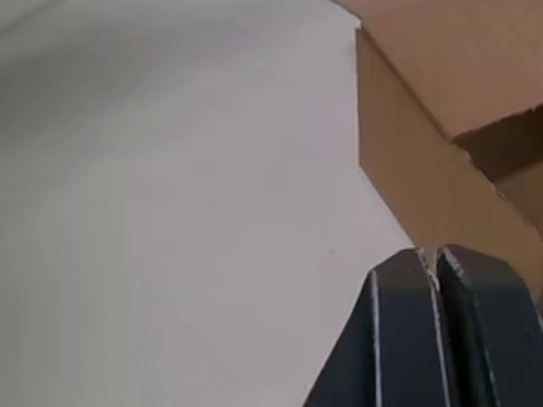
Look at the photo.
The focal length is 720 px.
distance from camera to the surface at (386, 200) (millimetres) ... 276
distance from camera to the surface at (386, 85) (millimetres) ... 240
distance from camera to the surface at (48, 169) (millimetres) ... 319
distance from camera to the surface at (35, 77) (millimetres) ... 358
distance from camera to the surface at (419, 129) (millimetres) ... 225
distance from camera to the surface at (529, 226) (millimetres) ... 193
